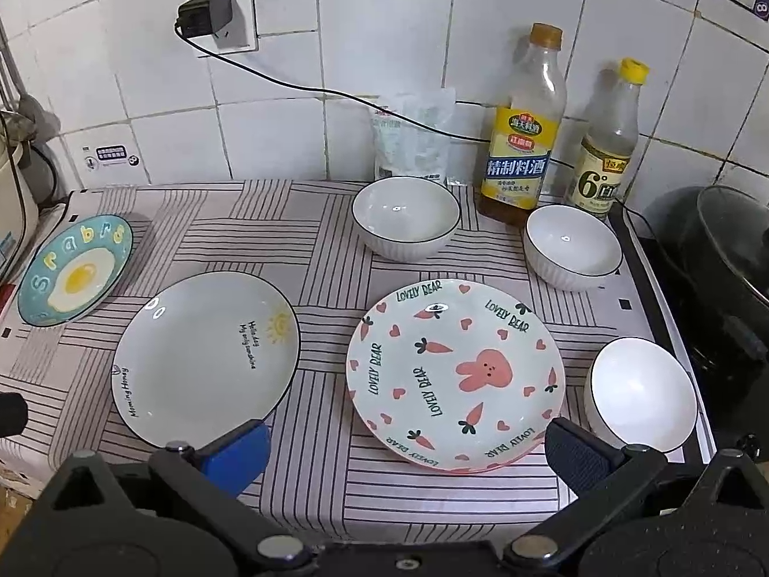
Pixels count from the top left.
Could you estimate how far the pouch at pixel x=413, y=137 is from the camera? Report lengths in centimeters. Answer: Roughly 47.9 cm from the viewpoint.
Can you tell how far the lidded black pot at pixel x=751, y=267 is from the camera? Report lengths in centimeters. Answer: 39.6 cm or so.
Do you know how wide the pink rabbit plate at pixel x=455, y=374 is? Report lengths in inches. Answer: Probably around 7.6 in.
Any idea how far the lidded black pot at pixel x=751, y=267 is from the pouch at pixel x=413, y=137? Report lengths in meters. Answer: Roughly 0.440 m in a straight line.
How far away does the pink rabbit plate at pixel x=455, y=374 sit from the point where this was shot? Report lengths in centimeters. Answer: It's about 39.6 cm away.
